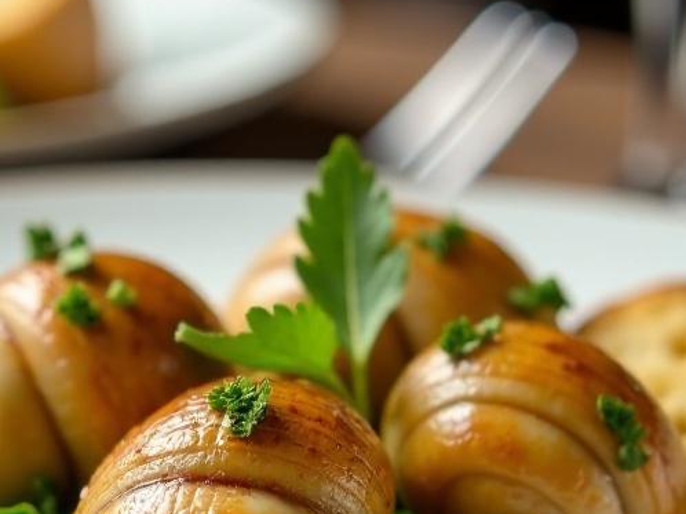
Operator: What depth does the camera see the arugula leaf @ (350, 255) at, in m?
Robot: 0.321 m.
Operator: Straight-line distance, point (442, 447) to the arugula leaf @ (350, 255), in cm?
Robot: 3.0 cm.
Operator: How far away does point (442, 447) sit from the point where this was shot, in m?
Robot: 0.303 m.
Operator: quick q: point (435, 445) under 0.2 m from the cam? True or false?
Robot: False.
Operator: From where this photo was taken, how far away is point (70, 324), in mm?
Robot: 315 mm.
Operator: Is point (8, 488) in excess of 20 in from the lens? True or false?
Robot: False.
